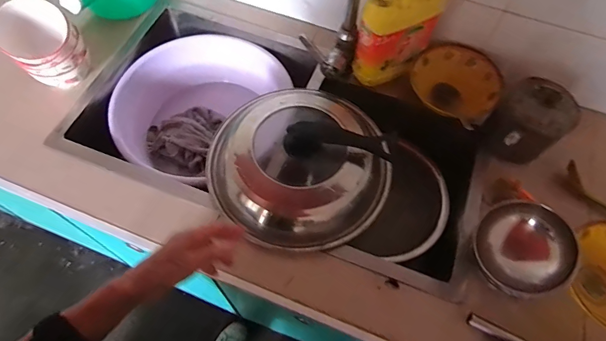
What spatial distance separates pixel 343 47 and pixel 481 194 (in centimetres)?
37.4

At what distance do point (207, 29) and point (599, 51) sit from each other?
789 millimetres

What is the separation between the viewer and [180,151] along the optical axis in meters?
0.830

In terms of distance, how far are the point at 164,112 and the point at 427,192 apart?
0.604m

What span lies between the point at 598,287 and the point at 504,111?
321mm

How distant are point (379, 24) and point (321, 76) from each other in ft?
0.615

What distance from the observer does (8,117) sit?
0.868m

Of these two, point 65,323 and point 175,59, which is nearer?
point 65,323

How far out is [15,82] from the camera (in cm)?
84.0

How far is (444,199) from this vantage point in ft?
2.420

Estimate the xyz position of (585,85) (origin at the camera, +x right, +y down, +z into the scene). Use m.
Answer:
(0.550, -0.165, 0.755)

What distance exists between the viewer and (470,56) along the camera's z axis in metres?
0.767

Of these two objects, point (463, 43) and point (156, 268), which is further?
point (463, 43)

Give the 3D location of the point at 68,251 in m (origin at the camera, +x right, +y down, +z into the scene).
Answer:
(-0.800, 0.274, 1.323)

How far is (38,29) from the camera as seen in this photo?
0.722 metres

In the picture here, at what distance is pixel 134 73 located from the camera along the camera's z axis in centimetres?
82.0

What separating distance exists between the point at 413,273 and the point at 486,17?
50.2 cm

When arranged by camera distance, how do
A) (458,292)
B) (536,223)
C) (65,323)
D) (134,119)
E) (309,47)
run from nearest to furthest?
(65,323)
(536,223)
(458,292)
(309,47)
(134,119)

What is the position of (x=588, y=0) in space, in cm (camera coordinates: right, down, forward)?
(52.6, -31.3, 71.5)

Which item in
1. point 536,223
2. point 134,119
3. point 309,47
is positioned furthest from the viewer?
point 134,119

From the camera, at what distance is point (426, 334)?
0.577 metres

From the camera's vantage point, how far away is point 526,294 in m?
0.544

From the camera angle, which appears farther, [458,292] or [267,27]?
[267,27]
